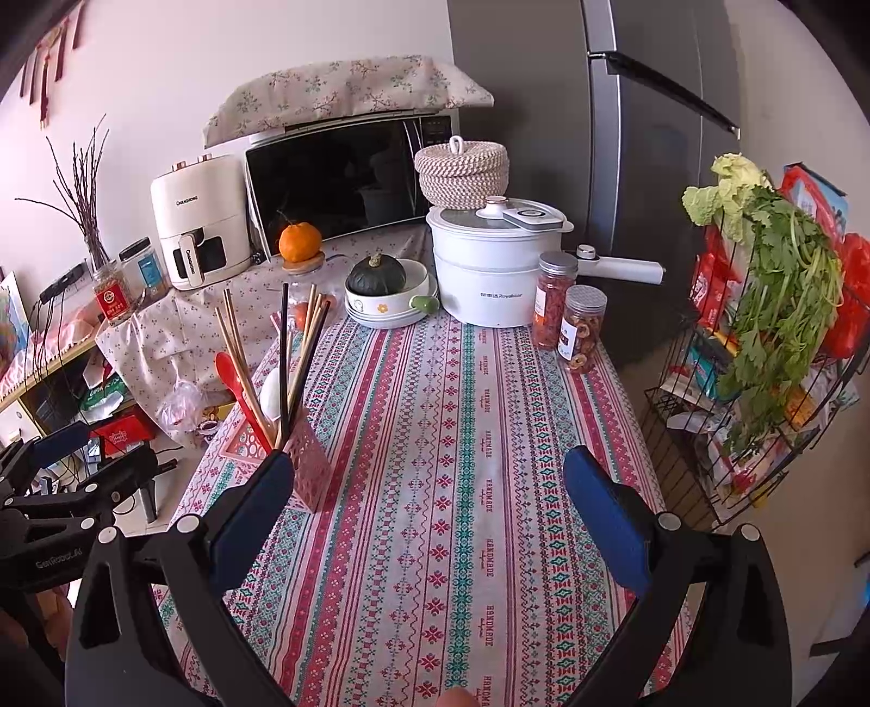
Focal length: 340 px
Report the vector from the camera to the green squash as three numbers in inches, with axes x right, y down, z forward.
[-3.2, -5.1, 21.7]

